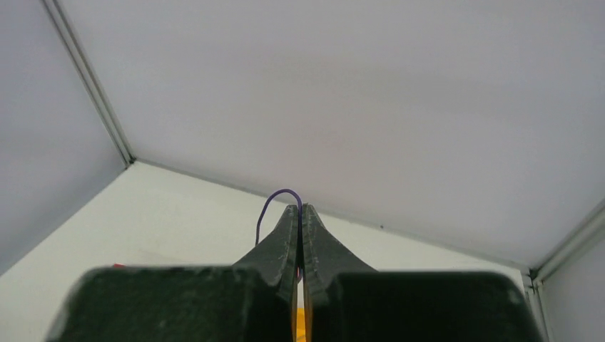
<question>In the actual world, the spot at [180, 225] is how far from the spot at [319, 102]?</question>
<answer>47.6 centimeters</answer>
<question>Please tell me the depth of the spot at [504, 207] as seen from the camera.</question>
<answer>64.6 centimeters</answer>
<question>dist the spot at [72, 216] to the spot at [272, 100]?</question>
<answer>62.3 centimeters</answer>
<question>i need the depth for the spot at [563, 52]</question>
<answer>43.9 centimeters</answer>
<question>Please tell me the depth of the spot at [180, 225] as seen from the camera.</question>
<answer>79.1 centimeters</answer>
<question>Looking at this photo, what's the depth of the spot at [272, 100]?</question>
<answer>66.8 centimeters</answer>
